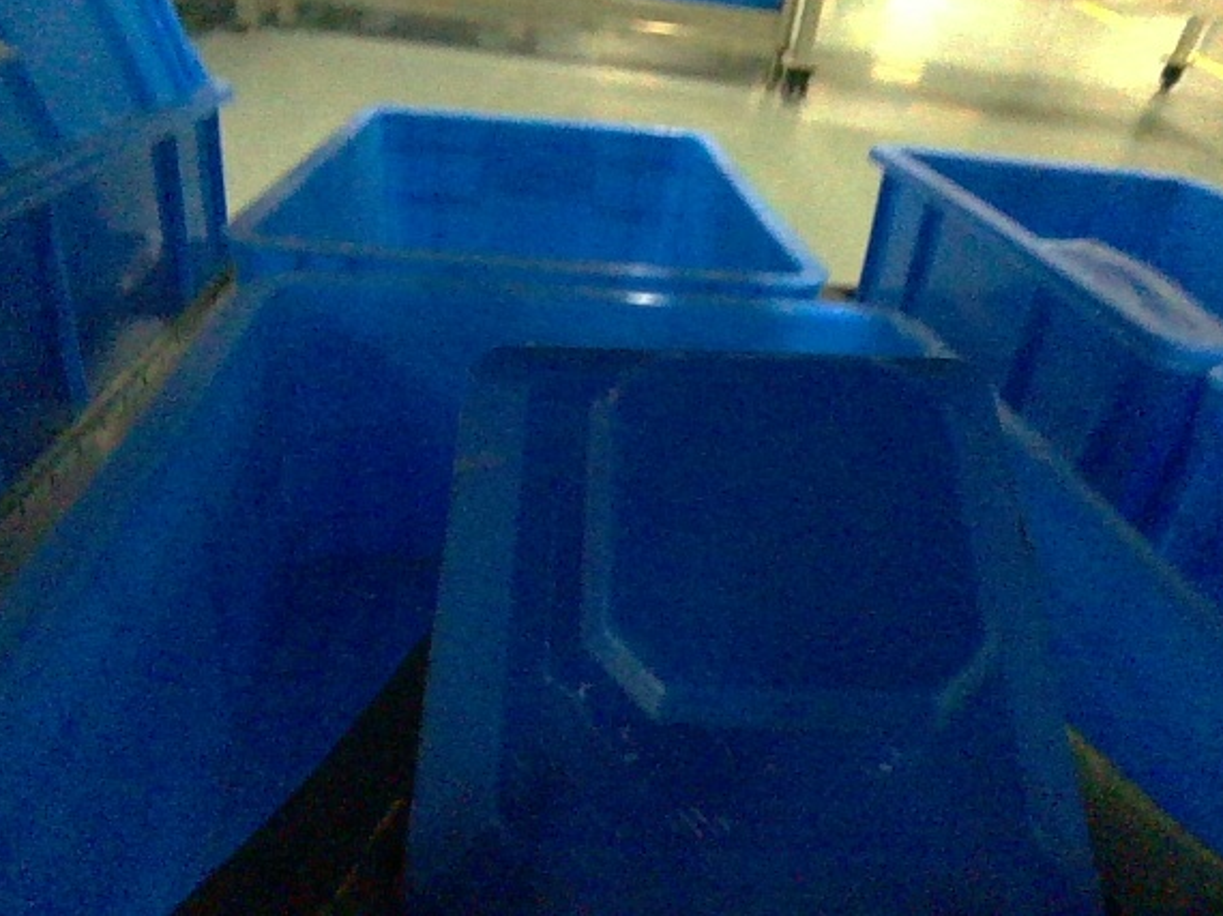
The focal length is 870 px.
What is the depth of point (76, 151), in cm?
52.9
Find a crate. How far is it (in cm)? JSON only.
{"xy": [477, 196], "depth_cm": 82.9}
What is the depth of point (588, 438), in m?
0.07
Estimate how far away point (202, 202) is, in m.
0.75
